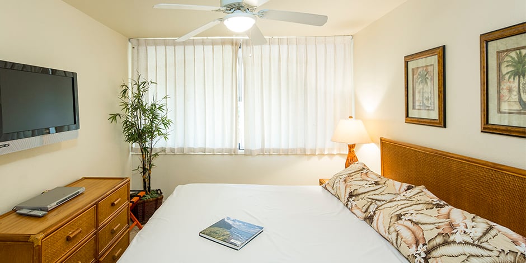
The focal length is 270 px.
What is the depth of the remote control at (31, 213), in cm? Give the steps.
Edges: (16, 211), (46, 214)
Physical size parallel to the image plane ≈ 20.6 cm
Size in the image = √((46 − 16)² + (214 − 211)²) = 30 px
Distance from the camera = focal length × physical size ÷ size in the image = 270 × 20.6 ÷ 30 = 185.4 cm
